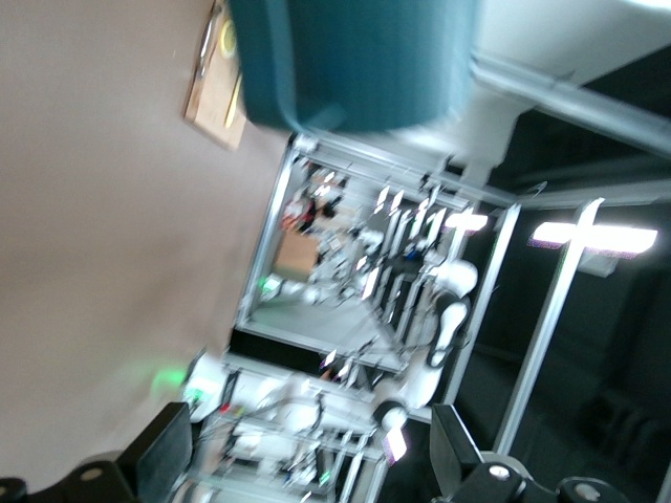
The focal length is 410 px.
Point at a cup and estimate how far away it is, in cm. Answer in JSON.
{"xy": [356, 63], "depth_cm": 14.0}
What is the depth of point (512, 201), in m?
1.860
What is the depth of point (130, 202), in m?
0.537
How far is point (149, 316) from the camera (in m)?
0.755
